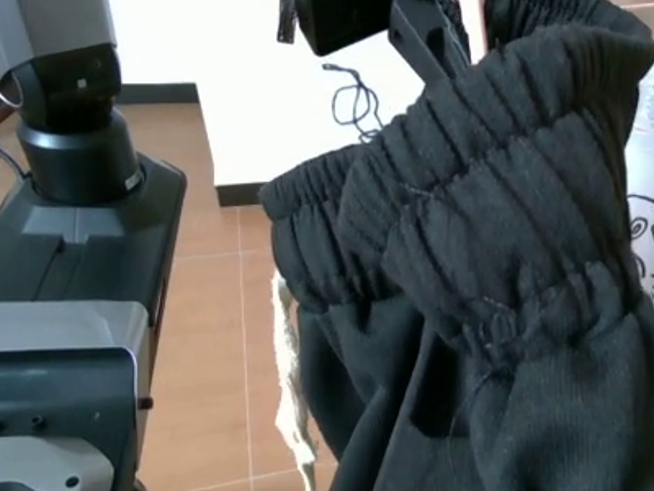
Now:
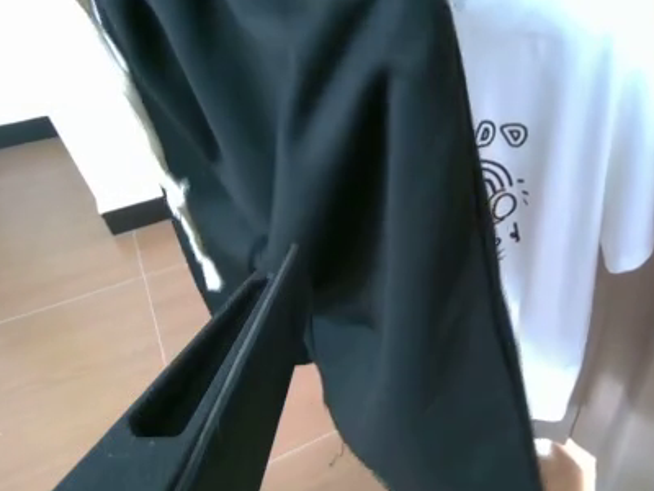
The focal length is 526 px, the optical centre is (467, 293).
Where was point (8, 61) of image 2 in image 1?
[172, 30]
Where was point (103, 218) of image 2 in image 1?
[216, 190]
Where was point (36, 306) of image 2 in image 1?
hidden
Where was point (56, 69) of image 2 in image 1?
[217, 51]
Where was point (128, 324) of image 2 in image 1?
[218, 296]
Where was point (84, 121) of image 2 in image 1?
[226, 101]
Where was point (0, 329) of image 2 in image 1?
hidden
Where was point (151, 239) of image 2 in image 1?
[254, 219]
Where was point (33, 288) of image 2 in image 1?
hidden
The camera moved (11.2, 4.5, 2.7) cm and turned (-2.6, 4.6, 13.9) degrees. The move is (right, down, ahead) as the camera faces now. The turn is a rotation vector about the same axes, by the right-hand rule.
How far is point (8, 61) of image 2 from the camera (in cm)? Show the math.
Same point in image 1: (172, 30)
Lens distortion: too large to triangulate
Estimated depth ≈ 184.3 cm
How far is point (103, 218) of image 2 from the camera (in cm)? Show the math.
Same point in image 1: (216, 190)
Lens distortion: too large to triangulate
Estimated depth ≈ 172.4 cm
